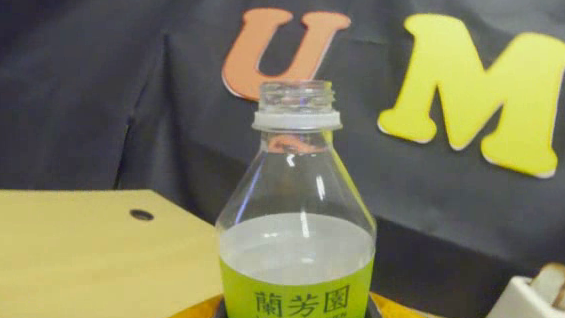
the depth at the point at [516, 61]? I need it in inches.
19.1 inches
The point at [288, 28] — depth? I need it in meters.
0.799 meters
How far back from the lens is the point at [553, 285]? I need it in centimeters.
29.5 centimeters
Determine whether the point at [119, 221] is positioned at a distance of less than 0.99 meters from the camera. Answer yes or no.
yes
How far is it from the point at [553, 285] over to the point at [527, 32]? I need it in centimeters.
55.8 centimeters
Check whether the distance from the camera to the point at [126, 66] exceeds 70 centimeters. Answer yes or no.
yes
